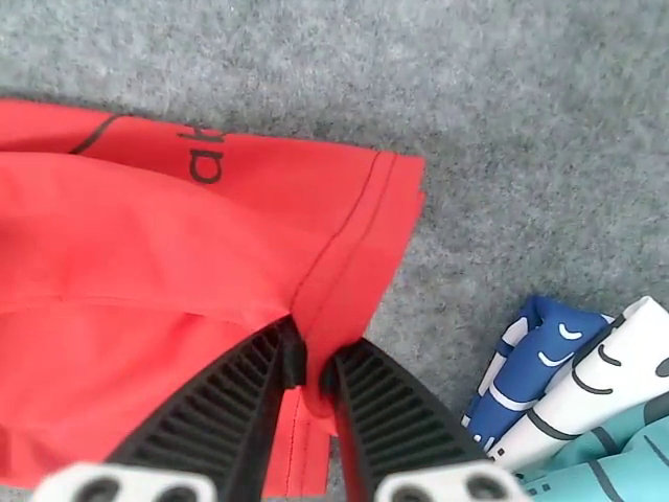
<question>What's the distance to point 348,412 from the camera position (centimeters)? Roughly is fine.</question>
<answer>10 cm.</answer>
<question>Tell me the distance between the camera and point 49,112. [centimeters] Roughly is fine.</question>
<answer>17 cm.</answer>
<question>camera to point 627,175 distance pls
[centimeters] Roughly is fine.</question>
<answer>21 cm.</answer>
<question>What's the depth to point 182,78 (centimeters)? Roughly is fine.</question>
<answer>18 cm.</answer>
<question>Taking depth into account, what's the distance between point 627,175 and point 534,338 (centimeters)? Roughly is fine.</question>
<answer>8 cm.</answer>
<question>Camera-to-point 518,287 range (centimeters)? Roughly is fine.</question>
<answer>21 cm.</answer>
<question>What distance is point 535,223 from the camera at (centimeters)? Roughly is fine.</question>
<answer>21 cm.</answer>
